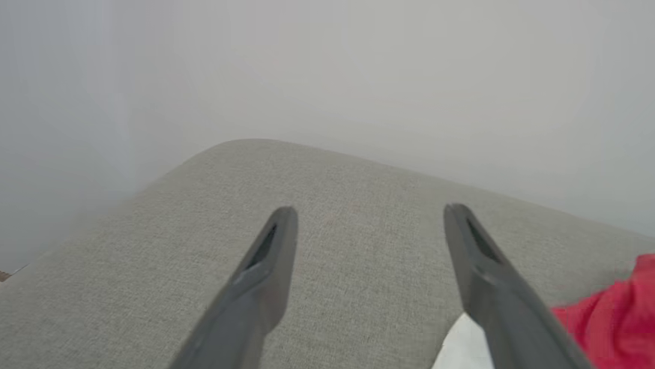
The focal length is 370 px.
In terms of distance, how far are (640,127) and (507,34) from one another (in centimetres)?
25.8

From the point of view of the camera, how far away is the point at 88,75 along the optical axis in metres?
0.716

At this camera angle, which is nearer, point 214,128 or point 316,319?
point 316,319

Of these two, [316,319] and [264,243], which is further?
[316,319]

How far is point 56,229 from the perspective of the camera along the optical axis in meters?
0.781

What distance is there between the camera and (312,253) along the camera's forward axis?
0.317 m

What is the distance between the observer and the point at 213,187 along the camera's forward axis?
407 millimetres

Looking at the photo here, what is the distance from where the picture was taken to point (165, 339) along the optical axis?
9.89 inches

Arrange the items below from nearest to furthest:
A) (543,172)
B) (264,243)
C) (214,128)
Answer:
(264,243)
(543,172)
(214,128)

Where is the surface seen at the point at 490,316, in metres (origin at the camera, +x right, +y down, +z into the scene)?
(0.032, 0.026, 0.071)

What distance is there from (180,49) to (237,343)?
71.1cm

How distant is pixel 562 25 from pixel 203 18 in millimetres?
570

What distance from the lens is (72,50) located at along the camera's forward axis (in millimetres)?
667

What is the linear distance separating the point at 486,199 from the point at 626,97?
30.9 cm

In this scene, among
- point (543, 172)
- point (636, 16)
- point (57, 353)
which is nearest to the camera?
point (57, 353)

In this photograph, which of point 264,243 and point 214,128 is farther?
point 214,128

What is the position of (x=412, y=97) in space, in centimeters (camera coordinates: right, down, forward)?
(13.9, -14.3, 58.7)

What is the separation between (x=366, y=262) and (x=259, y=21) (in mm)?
467

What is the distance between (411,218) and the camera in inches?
14.68

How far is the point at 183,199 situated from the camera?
0.386 m

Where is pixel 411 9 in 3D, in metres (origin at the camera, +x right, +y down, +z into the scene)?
(0.124, -0.260, 0.523)

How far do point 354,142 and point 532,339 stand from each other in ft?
1.987

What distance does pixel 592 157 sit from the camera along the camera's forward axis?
54.8 centimetres
